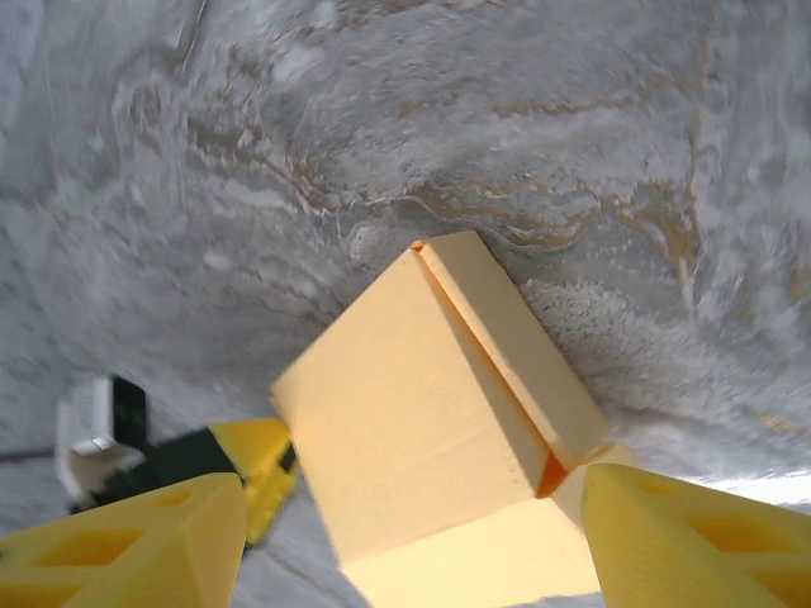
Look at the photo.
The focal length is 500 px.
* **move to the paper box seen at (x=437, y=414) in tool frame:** 1.1 cm right, 4.9 cm down, 8.7 cm forward.
